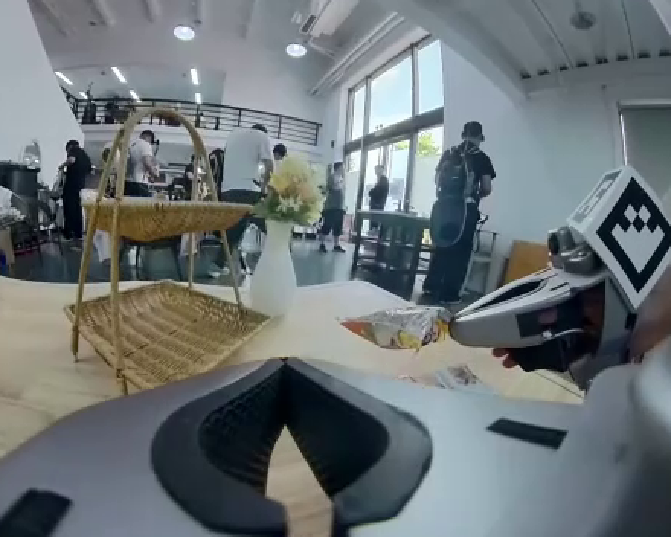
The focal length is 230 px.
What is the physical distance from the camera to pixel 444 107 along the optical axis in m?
3.02

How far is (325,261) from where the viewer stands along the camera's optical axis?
329.3cm

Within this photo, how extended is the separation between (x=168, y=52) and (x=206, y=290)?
20.823 ft

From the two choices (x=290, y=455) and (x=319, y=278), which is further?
(x=319, y=278)

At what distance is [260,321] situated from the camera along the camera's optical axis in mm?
348

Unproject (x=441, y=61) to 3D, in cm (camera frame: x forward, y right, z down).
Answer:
(283.8, 188.9, -317.4)

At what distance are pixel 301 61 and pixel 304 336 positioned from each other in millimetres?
6822

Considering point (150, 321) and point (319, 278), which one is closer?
point (150, 321)

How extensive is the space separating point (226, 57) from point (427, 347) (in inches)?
259.81

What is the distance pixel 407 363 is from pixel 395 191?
4498 mm

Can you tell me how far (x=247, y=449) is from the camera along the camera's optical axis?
7.0 cm

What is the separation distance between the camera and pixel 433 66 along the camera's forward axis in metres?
3.20

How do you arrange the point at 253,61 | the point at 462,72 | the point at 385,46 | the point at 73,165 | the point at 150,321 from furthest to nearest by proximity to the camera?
the point at 253,61 > the point at 385,46 > the point at 462,72 > the point at 73,165 > the point at 150,321

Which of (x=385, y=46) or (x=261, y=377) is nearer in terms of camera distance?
(x=261, y=377)

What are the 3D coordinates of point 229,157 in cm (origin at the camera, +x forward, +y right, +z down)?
(159.5, -82.9, -90.4)

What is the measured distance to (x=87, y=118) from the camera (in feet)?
8.46

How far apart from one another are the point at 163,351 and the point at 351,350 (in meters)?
0.30

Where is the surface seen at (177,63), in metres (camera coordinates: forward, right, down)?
(3.228, -3.322, -4.731)

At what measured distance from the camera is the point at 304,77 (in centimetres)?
483.0

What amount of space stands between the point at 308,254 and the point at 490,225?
2.54 meters

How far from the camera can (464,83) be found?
264.1 cm

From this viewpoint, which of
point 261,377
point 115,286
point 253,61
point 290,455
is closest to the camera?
point 261,377

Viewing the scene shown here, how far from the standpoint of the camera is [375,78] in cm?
444.4
